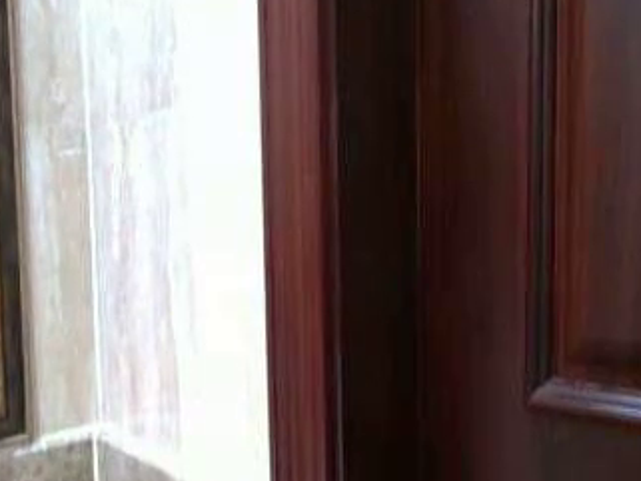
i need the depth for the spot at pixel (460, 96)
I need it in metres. 0.565 m
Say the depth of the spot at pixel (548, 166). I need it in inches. 19.7 in
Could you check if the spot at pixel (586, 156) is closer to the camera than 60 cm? Yes
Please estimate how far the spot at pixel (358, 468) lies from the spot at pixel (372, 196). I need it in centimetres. 17.8 cm
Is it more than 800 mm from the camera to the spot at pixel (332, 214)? No
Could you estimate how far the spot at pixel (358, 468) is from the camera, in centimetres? 55.6 cm
